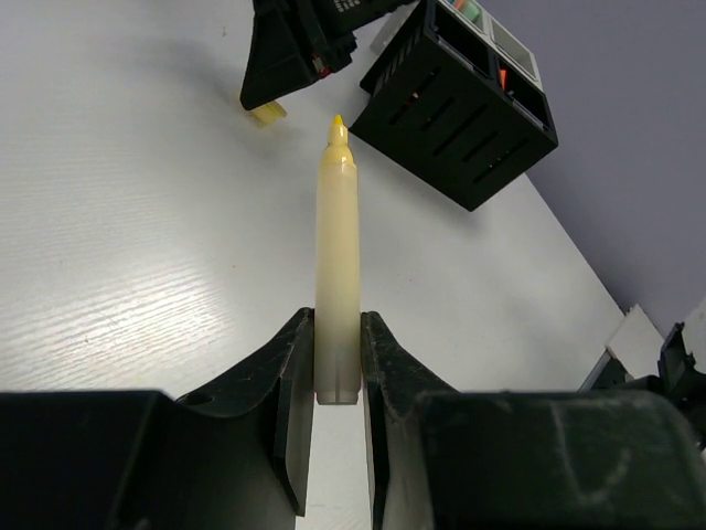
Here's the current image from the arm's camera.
(1) For this photo, is the spot at [269, 264] or the spot at [606, 495] closer to the camera? Return JSON.
Solution: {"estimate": "spot at [606, 495]"}
(2) how far away is the spot at [641, 140] from the camera in this shot
Use centimeters. Return JSON.
Solution: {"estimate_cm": 64.5}
(3) distance the spot at [324, 221] and the spot at [269, 264]
Use centimeters. Return JSON.
Solution: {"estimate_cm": 19.1}
(4) How far is the spot at [233, 29] from me, looking through this camera (centimeters)? Return JSON.
Solution: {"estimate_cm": 44.4}
(5) Of the spot at [281, 242] and the spot at [324, 221], which lies nearer to the camera? Return JSON.
Solution: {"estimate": "spot at [324, 221]"}
(6) Next, the distance between the spot at [163, 167] and the spot at [281, 242]. Use centimeters. Return JSON.
Solution: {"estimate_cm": 10.1}
(7) How far are the spot at [641, 140] and the spot at [606, 495] from each other (centimeters)? Return JSON.
Solution: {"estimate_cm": 77.1}
(8) Estimate the camera's range to the spot at [163, 167]. Use centimeters. Return JSON.
Solution: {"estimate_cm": 31.2}
